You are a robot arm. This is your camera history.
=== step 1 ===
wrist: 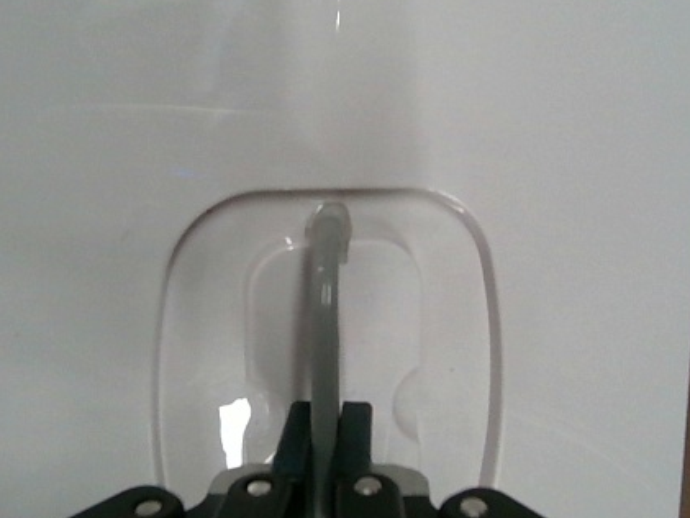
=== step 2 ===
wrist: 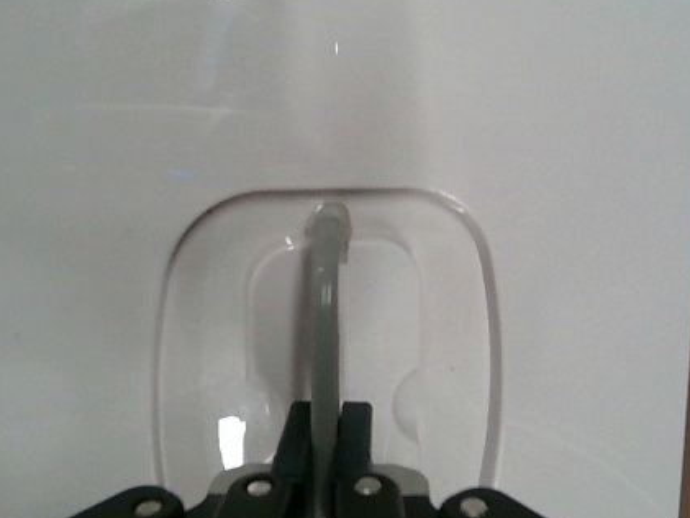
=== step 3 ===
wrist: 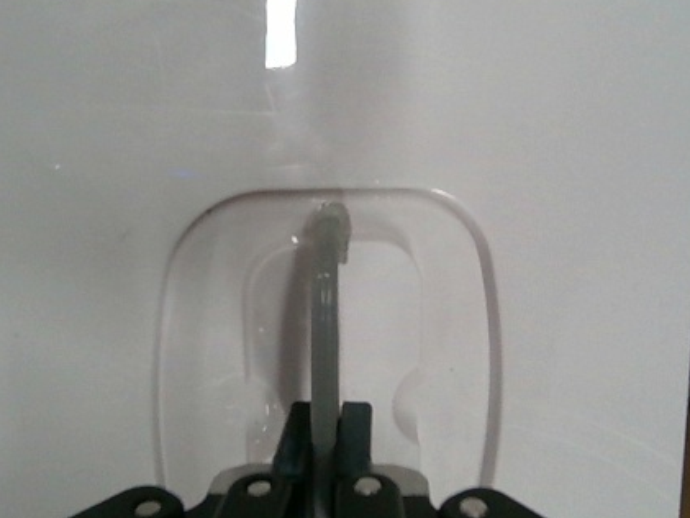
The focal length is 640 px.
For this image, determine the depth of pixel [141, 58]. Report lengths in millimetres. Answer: 160
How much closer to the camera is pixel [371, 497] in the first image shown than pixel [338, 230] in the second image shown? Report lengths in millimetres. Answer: 42
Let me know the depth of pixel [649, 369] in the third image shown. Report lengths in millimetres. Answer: 195
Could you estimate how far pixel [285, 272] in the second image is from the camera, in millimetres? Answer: 167
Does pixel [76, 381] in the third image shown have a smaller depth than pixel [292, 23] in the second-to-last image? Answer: Nope
